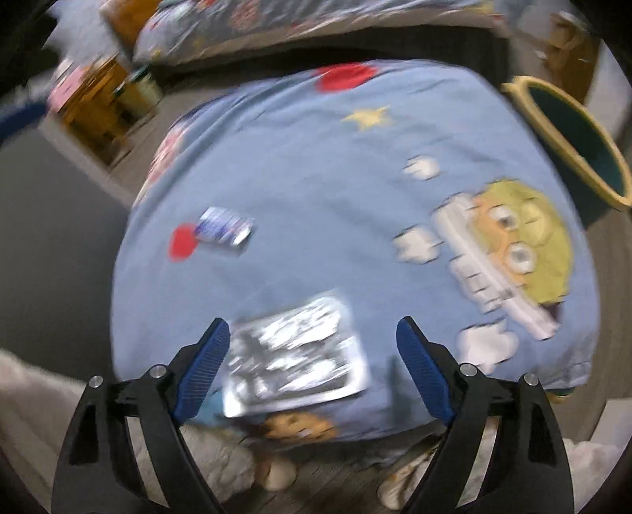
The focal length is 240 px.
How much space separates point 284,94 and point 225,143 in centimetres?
10.3

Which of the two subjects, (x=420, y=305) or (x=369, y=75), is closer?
(x=420, y=305)

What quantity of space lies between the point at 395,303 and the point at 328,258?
2.30 inches

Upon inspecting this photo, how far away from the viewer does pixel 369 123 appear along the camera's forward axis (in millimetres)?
225

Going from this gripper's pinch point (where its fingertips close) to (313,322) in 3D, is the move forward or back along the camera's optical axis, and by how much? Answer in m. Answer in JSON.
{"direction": "forward", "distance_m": 0.029}

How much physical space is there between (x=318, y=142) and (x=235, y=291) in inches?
6.54

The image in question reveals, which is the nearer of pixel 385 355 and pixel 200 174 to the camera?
pixel 385 355

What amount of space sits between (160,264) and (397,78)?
36.5 cm

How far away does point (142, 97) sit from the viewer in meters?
0.826

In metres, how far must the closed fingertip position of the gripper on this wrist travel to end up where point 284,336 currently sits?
0.038

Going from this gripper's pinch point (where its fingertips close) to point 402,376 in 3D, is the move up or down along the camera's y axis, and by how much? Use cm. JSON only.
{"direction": "down", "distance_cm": 3.9}

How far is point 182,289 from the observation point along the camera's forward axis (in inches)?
7.66

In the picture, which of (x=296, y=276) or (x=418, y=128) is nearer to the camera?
(x=296, y=276)

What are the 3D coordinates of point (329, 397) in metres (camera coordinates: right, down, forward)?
(0.011, 0.088, 0.136)

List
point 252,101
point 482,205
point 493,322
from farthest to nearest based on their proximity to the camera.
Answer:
point 252,101 > point 482,205 > point 493,322

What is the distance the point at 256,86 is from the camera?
0.290 metres

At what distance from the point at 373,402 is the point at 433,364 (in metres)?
0.080

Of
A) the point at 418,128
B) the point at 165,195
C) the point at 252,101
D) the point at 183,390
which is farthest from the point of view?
the point at 252,101

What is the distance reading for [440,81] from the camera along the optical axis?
0.751ft

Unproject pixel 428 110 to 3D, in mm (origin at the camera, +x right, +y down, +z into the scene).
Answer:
(132, -169, 216)

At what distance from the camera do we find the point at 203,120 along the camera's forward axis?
11.04 inches

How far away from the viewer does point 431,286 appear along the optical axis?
153 mm

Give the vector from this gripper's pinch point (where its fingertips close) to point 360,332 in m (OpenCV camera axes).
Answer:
(0.030, 0.012, 0.023)

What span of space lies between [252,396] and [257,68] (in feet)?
3.841

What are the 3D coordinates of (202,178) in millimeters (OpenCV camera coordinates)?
(-124, -91, 244)

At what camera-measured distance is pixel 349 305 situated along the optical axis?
0.161m

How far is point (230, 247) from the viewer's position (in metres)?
0.198
